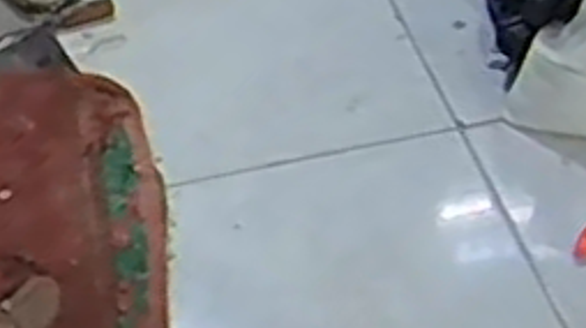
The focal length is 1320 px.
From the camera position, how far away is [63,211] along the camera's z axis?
1.204 m

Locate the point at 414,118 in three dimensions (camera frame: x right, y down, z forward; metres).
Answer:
(0.121, -0.045, 1.340)

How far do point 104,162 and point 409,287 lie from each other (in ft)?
1.036

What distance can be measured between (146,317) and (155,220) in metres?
0.113

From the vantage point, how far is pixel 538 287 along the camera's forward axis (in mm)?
1164

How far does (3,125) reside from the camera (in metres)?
1.262

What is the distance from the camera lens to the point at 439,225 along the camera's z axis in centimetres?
121.6

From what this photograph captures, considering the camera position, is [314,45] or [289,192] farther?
[314,45]

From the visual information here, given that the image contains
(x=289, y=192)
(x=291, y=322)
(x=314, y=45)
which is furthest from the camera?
(x=314, y=45)

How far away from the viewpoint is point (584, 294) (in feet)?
3.806

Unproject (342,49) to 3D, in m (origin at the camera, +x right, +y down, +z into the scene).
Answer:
(0.051, -0.118, 1.382)

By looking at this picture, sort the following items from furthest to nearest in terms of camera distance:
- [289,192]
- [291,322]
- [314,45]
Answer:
[314,45], [289,192], [291,322]

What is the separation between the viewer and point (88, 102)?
4.237 ft

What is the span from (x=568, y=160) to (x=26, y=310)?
52.8 cm

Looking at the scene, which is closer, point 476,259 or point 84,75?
point 476,259

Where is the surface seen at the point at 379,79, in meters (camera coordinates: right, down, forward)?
(0.088, -0.086, 1.365)

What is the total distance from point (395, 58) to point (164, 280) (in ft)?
1.225

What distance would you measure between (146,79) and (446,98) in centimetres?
30.5

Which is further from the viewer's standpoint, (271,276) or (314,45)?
(314,45)

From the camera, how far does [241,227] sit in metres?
1.220

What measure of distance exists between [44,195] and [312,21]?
1.189 feet

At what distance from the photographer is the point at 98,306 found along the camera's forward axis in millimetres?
1140

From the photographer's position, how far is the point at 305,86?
4.449 feet
